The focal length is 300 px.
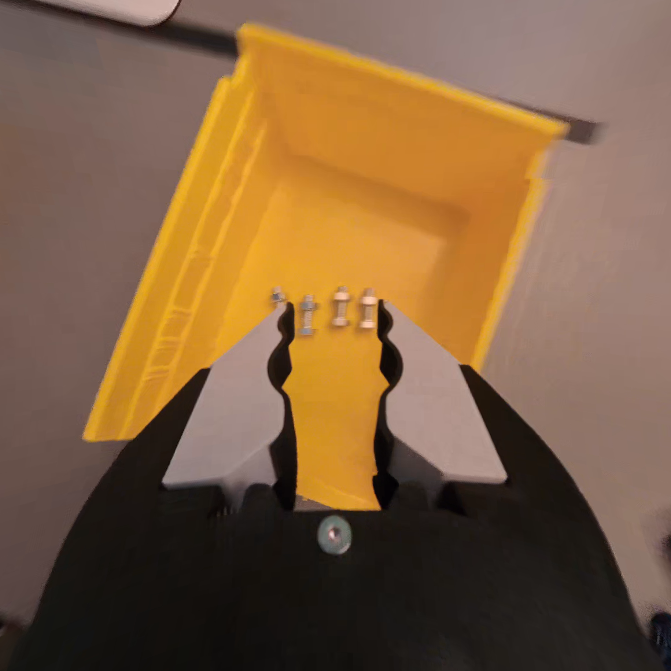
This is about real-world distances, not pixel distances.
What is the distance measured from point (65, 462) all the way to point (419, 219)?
0.41 metres

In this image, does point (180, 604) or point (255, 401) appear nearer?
point (180, 604)

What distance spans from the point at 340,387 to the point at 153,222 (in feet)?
0.81

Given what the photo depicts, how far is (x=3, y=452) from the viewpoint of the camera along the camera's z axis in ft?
0.97

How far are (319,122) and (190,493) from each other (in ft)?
0.86

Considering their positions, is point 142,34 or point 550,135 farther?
point 142,34

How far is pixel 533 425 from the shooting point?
10.78 inches

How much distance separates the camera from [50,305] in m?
0.30

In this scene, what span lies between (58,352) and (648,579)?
2.001ft

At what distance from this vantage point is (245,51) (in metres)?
0.19

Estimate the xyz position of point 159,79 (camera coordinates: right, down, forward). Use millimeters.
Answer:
(-175, -257, 293)

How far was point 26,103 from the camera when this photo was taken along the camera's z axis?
0.983ft

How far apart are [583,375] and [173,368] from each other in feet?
1.19

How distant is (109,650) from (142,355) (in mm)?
193

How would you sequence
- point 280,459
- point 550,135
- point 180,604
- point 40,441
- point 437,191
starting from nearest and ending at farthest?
point 180,604 < point 280,459 < point 550,135 < point 437,191 < point 40,441

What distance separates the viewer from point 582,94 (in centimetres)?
27.3

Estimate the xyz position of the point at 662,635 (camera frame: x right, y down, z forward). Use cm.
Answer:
(31.3, 28.6, 28.4)

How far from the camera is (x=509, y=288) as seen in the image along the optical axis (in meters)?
0.28

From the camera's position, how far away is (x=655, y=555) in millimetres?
278

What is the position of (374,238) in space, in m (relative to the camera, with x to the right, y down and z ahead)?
(0.038, -0.093, 0.280)

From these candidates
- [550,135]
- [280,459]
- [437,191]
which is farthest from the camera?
[437,191]

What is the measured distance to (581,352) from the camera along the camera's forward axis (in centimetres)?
27.3

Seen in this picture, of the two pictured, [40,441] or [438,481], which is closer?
[438,481]
